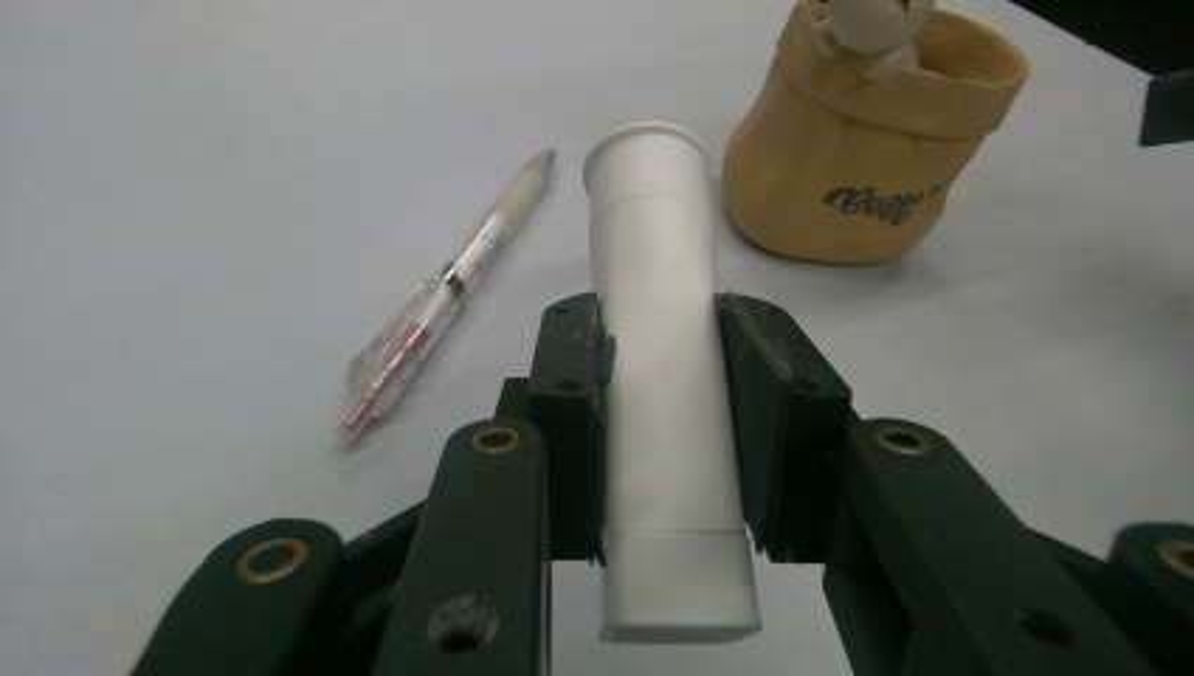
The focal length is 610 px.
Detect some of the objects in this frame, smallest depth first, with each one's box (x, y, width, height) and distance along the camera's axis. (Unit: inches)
- clear pen: [338, 149, 217, 293]; 6.5 in
- tan pot: [724, 3, 304, 262]; 8.0 in

